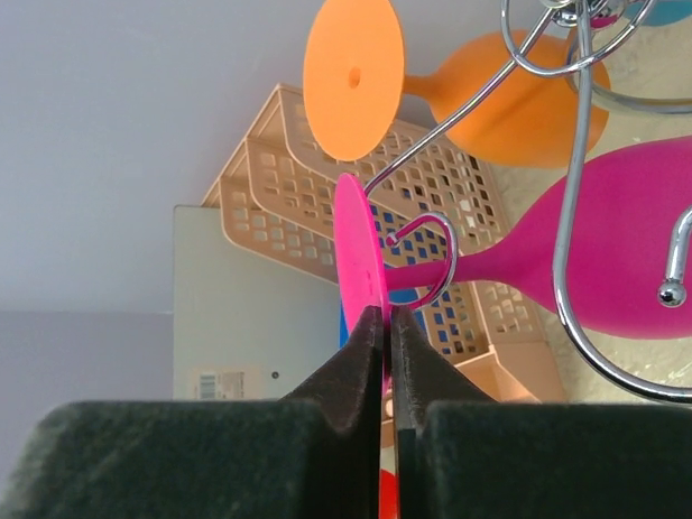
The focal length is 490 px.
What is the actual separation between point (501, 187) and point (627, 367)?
0.243 meters

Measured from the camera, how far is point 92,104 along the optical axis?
0.485 metres

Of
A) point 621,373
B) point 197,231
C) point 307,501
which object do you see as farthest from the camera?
point 197,231

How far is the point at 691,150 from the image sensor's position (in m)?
0.158

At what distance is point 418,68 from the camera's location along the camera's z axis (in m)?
0.531

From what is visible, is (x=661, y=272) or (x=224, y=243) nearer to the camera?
(x=661, y=272)

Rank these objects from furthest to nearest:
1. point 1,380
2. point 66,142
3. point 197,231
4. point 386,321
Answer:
point 1,380
point 197,231
point 66,142
point 386,321

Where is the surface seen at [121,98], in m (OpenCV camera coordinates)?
(-0.212, -0.154, 0.485)

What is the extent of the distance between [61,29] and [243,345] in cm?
34.3

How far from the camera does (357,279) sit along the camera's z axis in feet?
0.542

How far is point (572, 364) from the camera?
0.469 meters

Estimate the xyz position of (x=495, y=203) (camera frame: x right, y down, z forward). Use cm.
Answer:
(17.3, -6.5, 55.1)

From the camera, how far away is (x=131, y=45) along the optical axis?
0.434 m

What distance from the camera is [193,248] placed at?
23.13 inches

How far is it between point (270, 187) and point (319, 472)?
0.472m

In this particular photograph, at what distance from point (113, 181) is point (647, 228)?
586mm

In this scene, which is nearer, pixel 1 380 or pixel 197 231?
pixel 197 231

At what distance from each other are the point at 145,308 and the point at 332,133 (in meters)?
0.836

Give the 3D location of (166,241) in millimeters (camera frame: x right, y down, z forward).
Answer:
(-263, -26, 747)

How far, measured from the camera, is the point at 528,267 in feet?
0.531

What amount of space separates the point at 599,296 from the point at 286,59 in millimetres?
409

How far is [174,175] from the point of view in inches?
23.93
